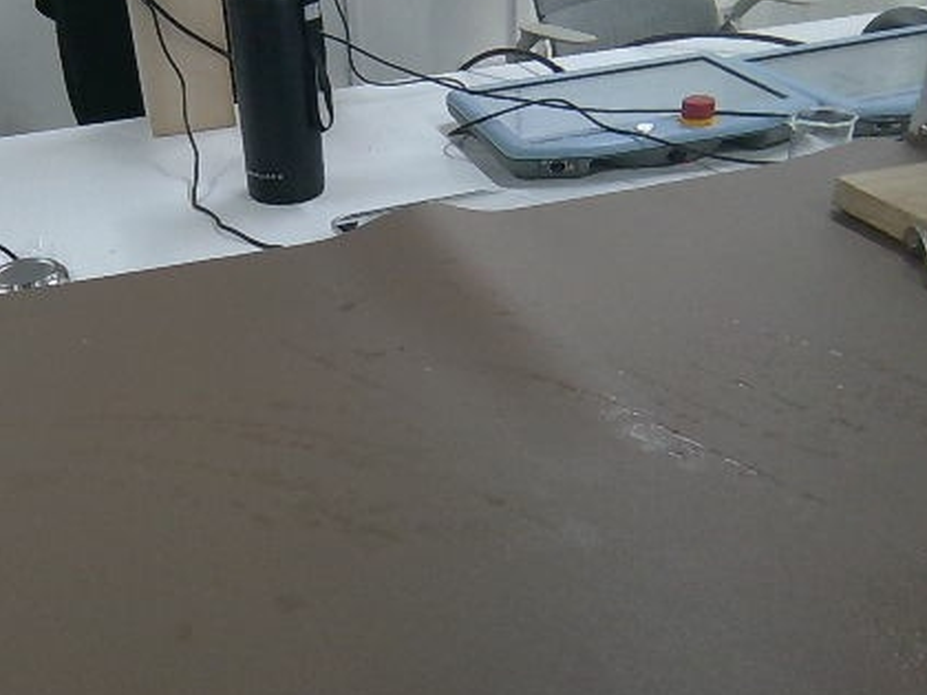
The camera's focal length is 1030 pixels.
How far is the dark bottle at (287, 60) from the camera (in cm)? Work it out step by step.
True span: about 7.4 cm
Edges: (232, 67), (320, 57)
Apparent span = sqrt((320 - 232)^2 + (67 - 57)^2) = 89 px
Distance from the camera = focal length * true span / apparent span = 1030 * 7.4 / 89 = 85.6 cm
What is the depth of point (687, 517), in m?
0.342
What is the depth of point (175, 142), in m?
1.089
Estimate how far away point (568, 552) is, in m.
0.331
